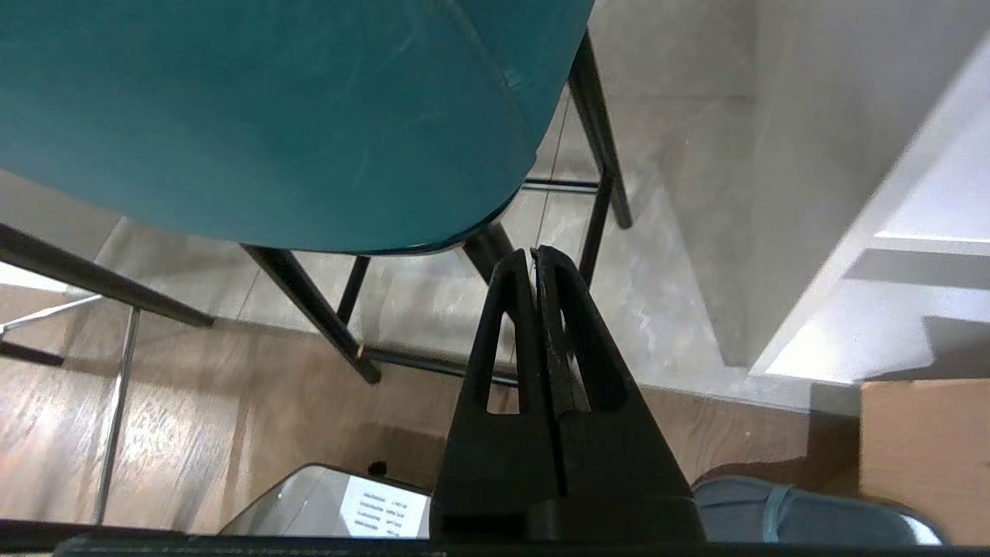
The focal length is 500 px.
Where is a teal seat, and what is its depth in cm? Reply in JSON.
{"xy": [321, 126], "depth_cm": 20.4}
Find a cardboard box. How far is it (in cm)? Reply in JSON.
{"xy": [926, 416], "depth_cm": 51.1}
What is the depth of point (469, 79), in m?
0.223
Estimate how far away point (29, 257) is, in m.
0.731
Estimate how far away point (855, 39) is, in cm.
34.1
